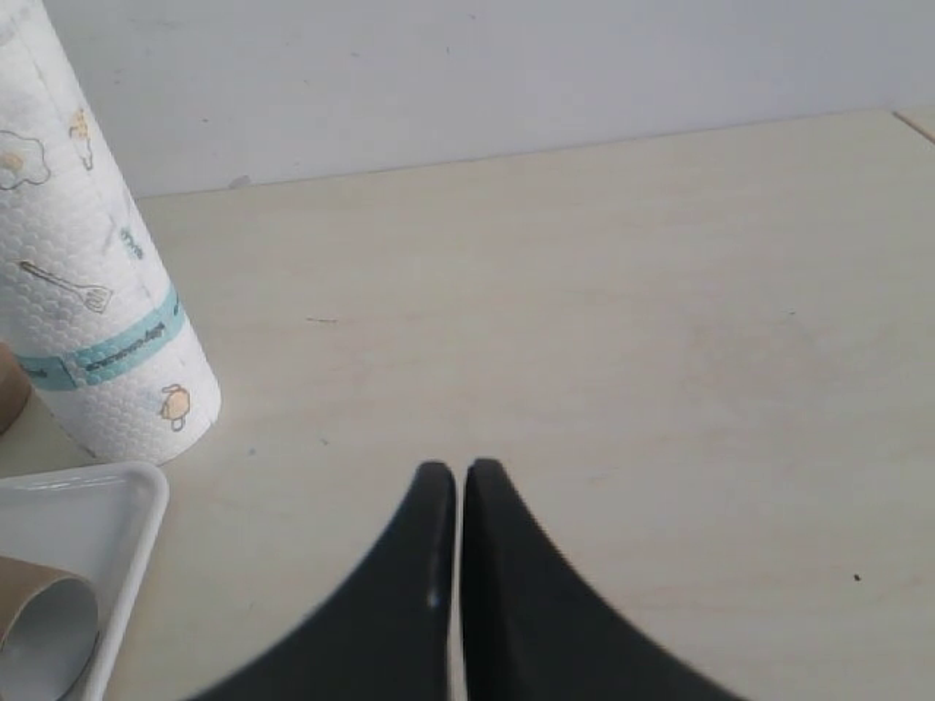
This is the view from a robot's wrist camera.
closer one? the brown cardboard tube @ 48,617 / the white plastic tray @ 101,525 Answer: the brown cardboard tube
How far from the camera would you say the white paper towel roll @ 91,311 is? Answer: about 0.338m
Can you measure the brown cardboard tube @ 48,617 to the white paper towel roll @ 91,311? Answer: about 0.133m
